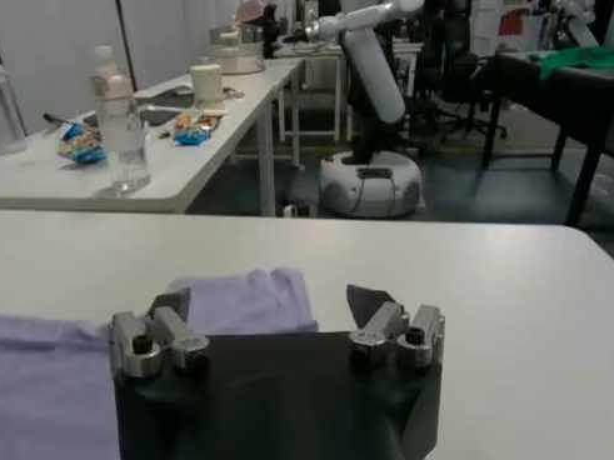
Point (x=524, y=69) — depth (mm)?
2314 millimeters
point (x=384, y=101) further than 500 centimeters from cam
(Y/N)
N
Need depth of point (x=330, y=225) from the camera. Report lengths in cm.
58.6 centimeters
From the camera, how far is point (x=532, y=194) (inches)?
103.9 inches
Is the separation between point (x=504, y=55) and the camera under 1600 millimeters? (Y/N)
N
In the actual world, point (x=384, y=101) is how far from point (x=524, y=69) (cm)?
83.5 centimeters
